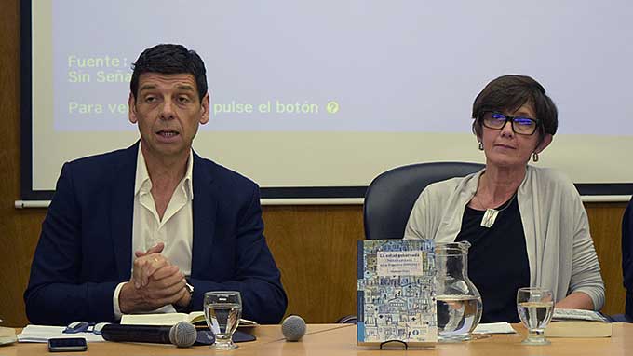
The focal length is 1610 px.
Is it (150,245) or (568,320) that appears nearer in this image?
(568,320)

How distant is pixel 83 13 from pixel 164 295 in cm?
247

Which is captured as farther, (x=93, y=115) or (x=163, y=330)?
(x=93, y=115)

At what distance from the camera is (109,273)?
445 cm

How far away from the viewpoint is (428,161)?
20.8 feet

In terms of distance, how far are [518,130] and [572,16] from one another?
1585mm

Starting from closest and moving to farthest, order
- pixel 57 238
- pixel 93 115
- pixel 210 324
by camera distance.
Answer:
pixel 210 324, pixel 57 238, pixel 93 115

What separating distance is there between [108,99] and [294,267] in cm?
99

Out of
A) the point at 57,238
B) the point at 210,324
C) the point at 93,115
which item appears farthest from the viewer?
the point at 93,115

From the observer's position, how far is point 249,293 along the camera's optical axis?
4287mm

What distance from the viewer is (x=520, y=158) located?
4.95 meters

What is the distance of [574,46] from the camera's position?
6.37 meters

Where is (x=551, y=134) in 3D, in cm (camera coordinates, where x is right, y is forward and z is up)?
(74, 504, 14)

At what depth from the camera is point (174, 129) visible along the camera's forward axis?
4.53m

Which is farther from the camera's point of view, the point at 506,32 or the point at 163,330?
the point at 506,32

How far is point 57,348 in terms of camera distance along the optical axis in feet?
10.7

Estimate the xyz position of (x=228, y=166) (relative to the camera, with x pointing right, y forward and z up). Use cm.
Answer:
(-34, 627, 5)

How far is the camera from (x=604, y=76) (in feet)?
20.9

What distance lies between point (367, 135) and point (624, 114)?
1024mm

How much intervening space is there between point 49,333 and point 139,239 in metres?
0.93

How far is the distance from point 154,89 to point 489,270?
117 cm

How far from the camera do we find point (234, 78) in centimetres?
625

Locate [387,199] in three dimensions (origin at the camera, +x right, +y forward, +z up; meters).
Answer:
(0.22, 5.06, -0.07)
